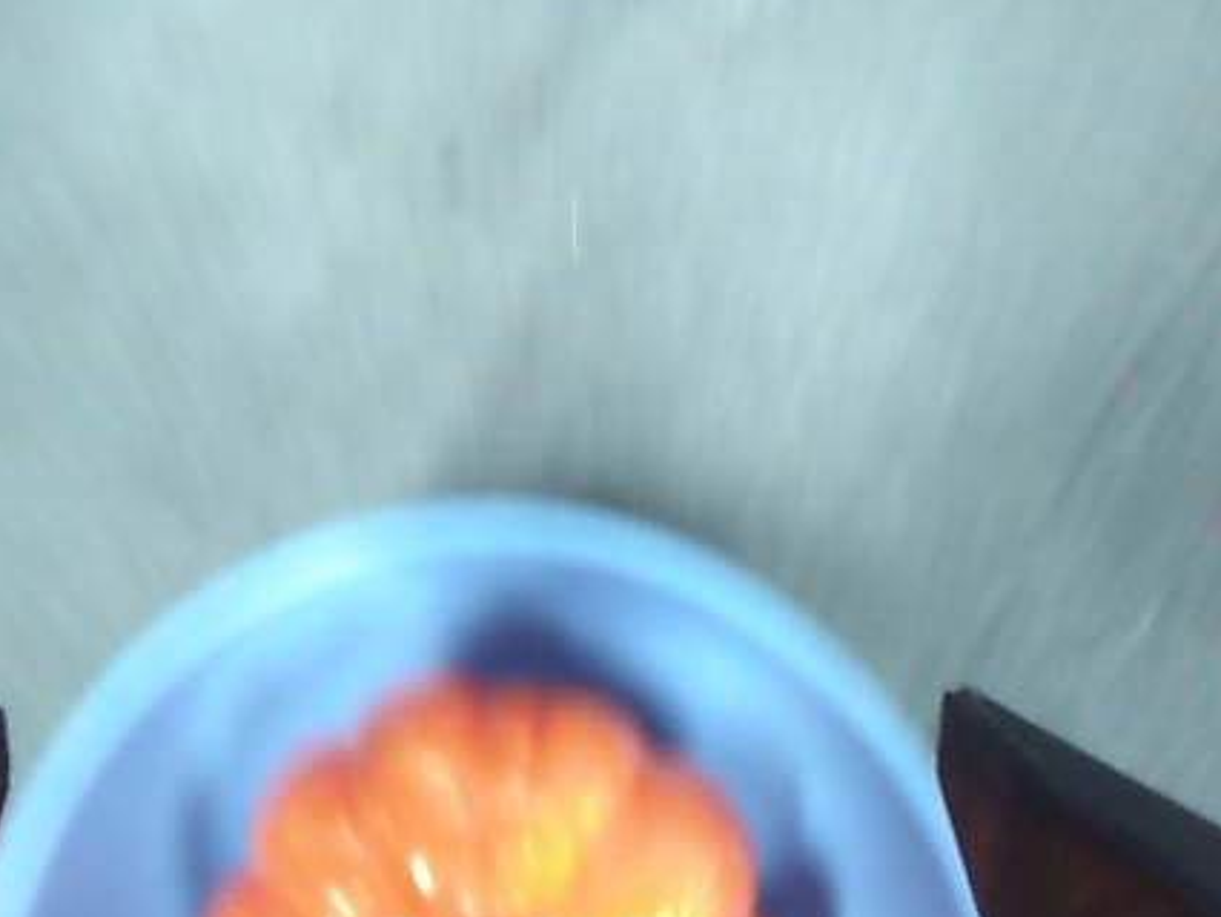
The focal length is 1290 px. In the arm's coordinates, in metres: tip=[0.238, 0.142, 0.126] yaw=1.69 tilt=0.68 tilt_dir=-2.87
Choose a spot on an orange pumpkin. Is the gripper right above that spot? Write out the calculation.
Orange pumpkin: pixel (491, 915)
Spot straight below the gripper: (522, 762)
Gap right in the picture ≈ -0.004 m
Gap up in the picture ≈ -0.019 m
Picture right, in the arm's axes = (cos(yaw), sin(yaw)) = (cos(1.69), sin(1.69)) = (-0.119, 0.993)
Picture up, in the arm's axes = (-sin(yaw), cos(yaw)) = (-0.993, -0.119)
Move = gap right × picture right + gap up × picture up = -0.004 × (-0.119, 0.993) + (-0.019) × (-0.993, -0.119) = (0.019, -0.002) m
Goal = tip + move = (0.238, 0.142) + (0.019, -0.002) = (0.257, 0.140) m
Length of the move = √(0.019² + (-0.002)²) = 0.019 m
Lined up (within 0.02 m)? 0.019 < 0.02, so yes
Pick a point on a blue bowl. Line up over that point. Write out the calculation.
Blue bowl: pixel (267, 666)
Spot straight below the gripper: (522, 762)
Gap right in the picture ≈ -0.040 m
Gap up in the picture ≈ 0.015 m
Picture right, in the arm's axes = (cos(yaw), sin(yaw)) = (cos(1.69), sin(1.69)) = (-0.119, 0.993)
Picture up, in the arm's axes = (-sin(yaw), cos(yaw)) = (-0.993, -0.119)
Move = gap right × picture right + gap up × picture up = -0.040 × (-0.119, 0.993) + 0.015 × (-0.993, -0.119) = (-0.010, -0.042) m
Goal = tip + move = (0.238, 0.142) + (-0.010, -0.042) = (0.228, 0.100) m
Length of the move = √((-0.010)² + (-0.042)²) = 0.043 m
Lined up already (within 0.02 m)? 0.043 ≥ 0.02, so no
